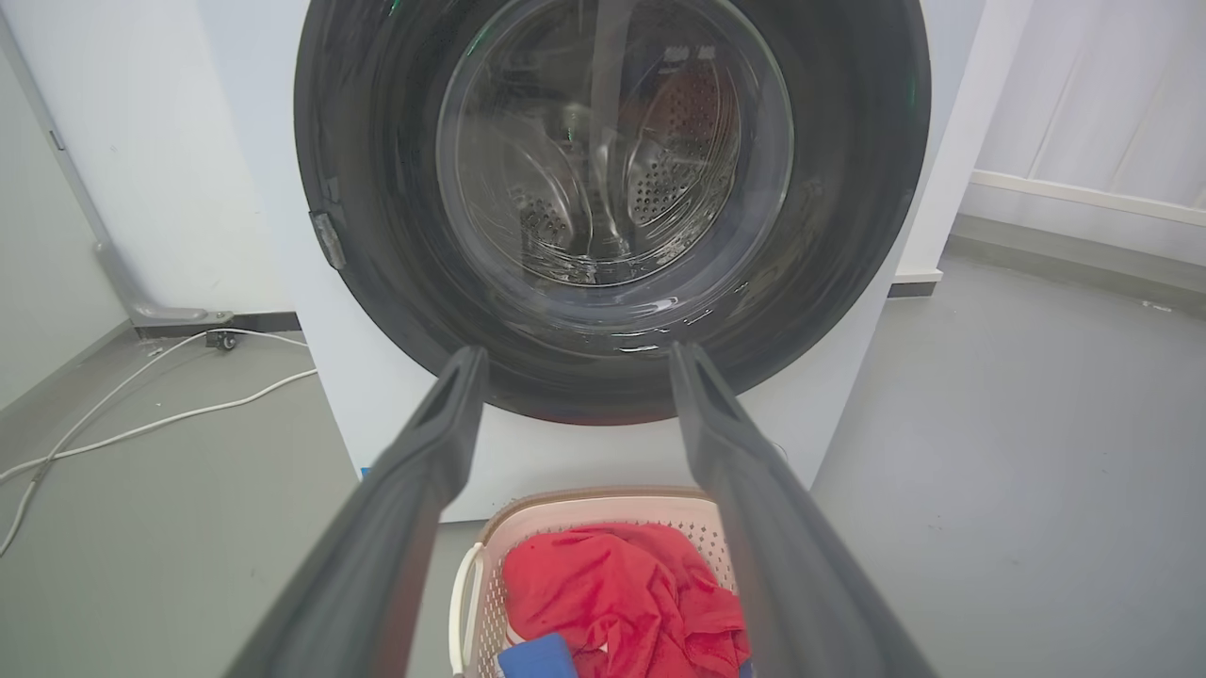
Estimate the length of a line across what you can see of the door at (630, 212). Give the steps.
Real size ≈ 48.7 cm
Edges: (309, 212), (905, 212)
Size in pixels = 905 − 309 = 596 px
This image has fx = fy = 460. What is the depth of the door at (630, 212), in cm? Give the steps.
Distance = focal length × real size ÷ size in pixels = 460 × 48.7 ÷ 596 = 37.6 cm
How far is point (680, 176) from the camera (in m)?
0.439
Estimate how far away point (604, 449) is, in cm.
56.9
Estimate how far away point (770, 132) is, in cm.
39.0
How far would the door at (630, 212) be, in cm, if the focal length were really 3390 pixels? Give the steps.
Distance = focal length × real size ÷ size in pixels = 3390 × 48.7 ÷ 596 = 277.0 cm
